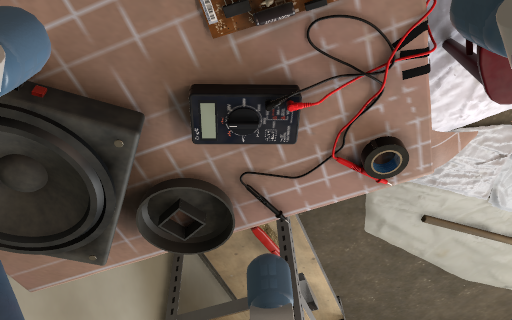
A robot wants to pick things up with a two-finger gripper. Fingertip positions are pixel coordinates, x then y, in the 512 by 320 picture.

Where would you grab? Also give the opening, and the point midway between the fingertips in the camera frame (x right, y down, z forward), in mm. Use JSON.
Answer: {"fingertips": [[355, 154], [410, 158]], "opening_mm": 76, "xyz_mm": [166, -4, 564]}

